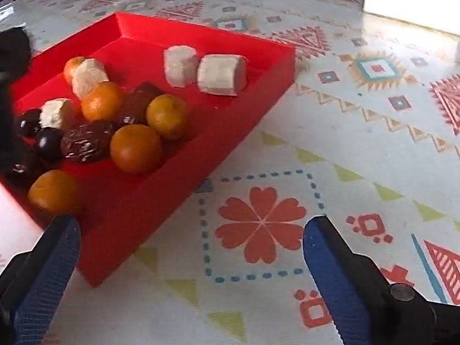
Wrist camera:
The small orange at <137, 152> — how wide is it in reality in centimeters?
3.4

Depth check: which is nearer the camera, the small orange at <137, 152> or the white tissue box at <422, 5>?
small orange

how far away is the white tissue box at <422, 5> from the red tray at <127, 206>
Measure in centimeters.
40.9

